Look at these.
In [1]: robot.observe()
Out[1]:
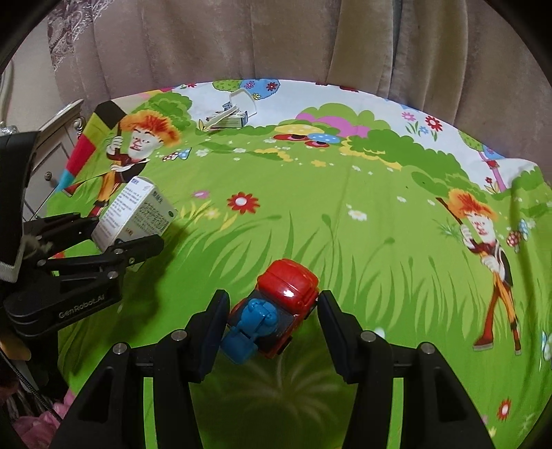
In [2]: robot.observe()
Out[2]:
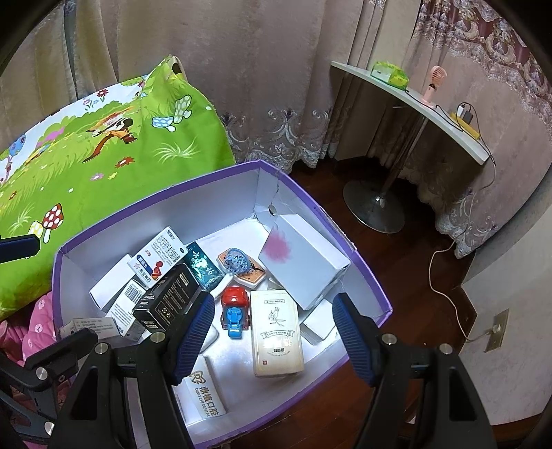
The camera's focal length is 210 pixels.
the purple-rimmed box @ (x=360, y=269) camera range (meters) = 0.203
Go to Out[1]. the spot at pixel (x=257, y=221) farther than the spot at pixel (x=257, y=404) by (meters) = 0.103
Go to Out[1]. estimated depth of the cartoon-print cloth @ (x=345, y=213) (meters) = 0.218
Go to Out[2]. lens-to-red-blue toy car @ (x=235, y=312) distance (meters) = 0.239
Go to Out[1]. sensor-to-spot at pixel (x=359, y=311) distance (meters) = 0.152
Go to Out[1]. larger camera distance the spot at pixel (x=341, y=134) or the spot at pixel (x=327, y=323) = spot at pixel (x=341, y=134)
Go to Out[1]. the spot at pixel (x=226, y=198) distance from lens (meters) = 0.244
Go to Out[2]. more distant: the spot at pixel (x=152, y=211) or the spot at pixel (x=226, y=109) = spot at pixel (x=226, y=109)
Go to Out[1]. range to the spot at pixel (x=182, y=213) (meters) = 0.232
